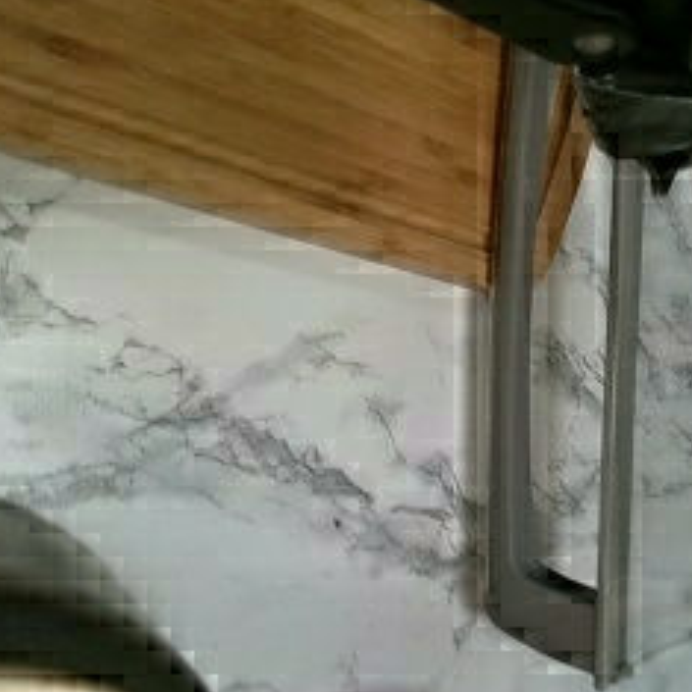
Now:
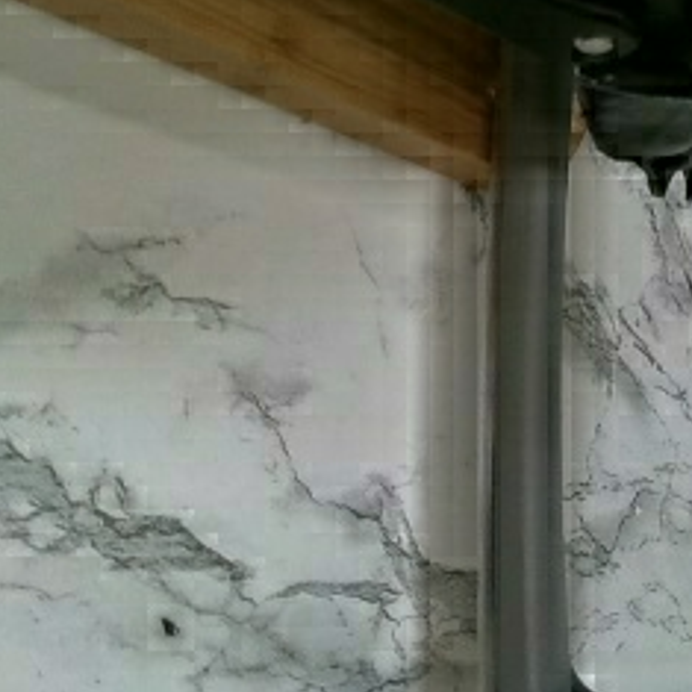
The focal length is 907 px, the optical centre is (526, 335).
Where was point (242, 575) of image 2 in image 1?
[371, 500]
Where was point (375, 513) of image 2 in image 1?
[438, 472]
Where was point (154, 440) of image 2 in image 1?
[330, 431]
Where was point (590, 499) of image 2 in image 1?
[566, 470]
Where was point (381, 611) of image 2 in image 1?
[442, 524]
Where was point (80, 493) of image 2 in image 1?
[298, 456]
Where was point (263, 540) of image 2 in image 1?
[381, 483]
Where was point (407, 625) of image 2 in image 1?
[456, 533]
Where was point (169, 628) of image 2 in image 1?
[337, 524]
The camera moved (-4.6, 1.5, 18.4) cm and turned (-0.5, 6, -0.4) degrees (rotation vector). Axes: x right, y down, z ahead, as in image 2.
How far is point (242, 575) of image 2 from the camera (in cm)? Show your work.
Match in image 1: (371, 500)
Lens distortion: small
Corrected for the turn = (371, 500) rotated by (0.5, -6, 0.4) degrees = (270, 494)
Shift in y = 494 - 575 = -81 px
Pixels from centre = 494 - 335 = 159 px
Depth = (focal length * move down - pixels from centre * move ahead) / shift = (907 * 1.5 - 159 * 18.4) / (-81) = (1360.5 - 2925.6) / (-81) = -1565.1 / (-81) = 19.3 cm
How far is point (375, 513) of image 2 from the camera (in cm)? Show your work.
Match in image 1: (438, 472)
Lens distortion: small
Corrected for the turn = (438, 472) rotated by (0.5, -6, 0.4) degrees = (340, 465)
Shift in y = 465 - 513 = -48 px
Pixels from centre = 465 - 335 = 130 px
Depth = (focal length * move down - pixels from centre * move ahead) / shift = (907 * 1.5 - 130 * 18.4) / (-48) = (1360.5 - 2392) / (-48) = -1031.5 / (-48) = 21.5 cm
